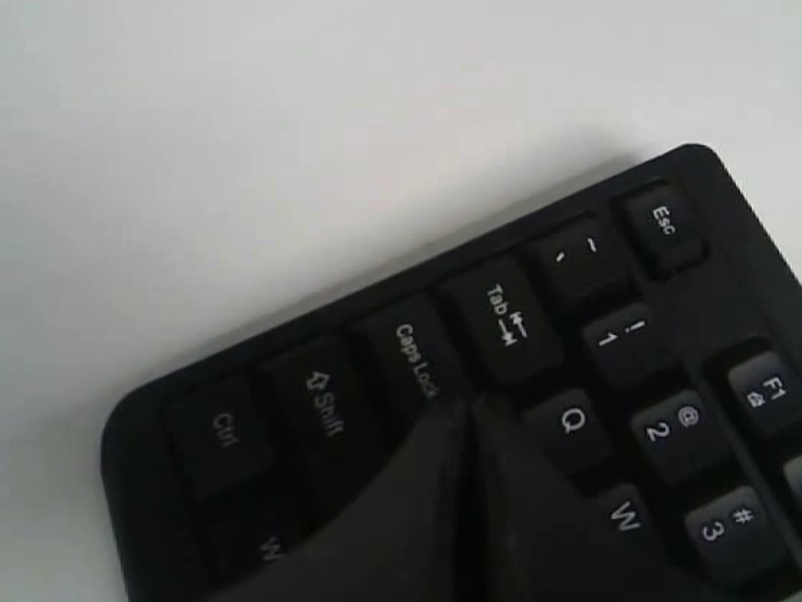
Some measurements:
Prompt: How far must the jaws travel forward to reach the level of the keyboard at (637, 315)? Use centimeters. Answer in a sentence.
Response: In the pointing direction, the distance still to close between the jaws and the keyboard at (637, 315) is 2.7 centimeters.

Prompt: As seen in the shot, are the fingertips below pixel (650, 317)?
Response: Yes.

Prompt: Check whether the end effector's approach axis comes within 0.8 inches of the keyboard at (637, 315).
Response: No

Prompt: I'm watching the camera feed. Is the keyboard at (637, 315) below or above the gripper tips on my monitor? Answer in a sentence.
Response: The keyboard at (637, 315) appears above the gripper tips in the photo.

